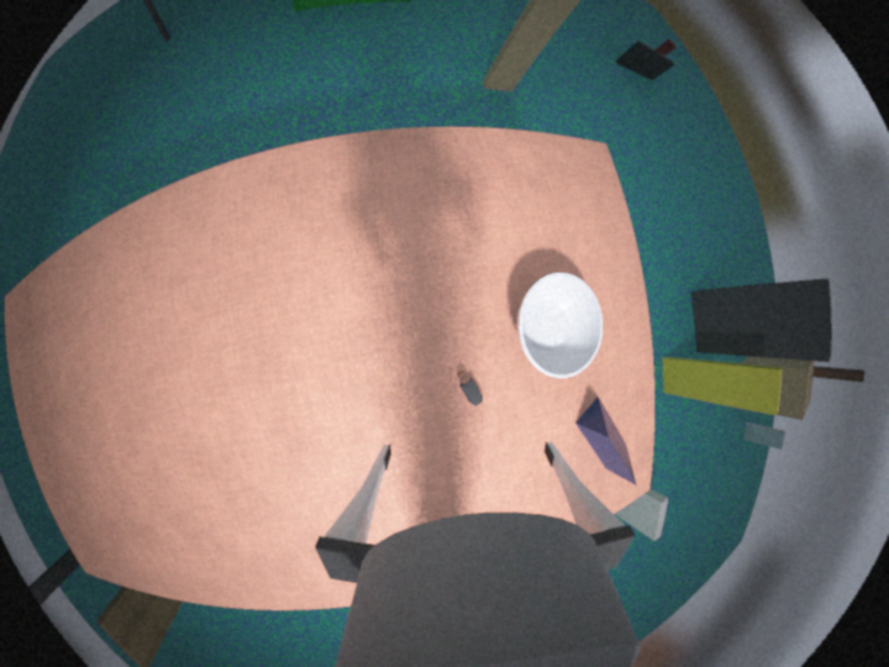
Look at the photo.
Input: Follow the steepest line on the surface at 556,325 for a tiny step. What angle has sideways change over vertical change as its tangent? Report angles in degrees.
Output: 90
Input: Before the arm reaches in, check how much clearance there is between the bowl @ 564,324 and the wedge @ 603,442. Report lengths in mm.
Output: 73
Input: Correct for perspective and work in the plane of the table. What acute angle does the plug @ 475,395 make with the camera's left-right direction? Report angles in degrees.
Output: 59
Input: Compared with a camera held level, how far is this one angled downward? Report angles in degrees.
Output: 77
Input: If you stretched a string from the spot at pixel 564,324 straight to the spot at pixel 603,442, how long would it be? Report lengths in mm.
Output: 151
